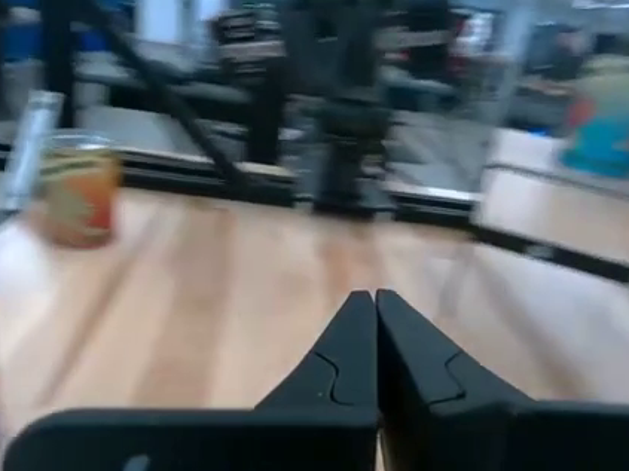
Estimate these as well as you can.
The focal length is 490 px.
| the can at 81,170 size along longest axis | 11.2 centimetres. |
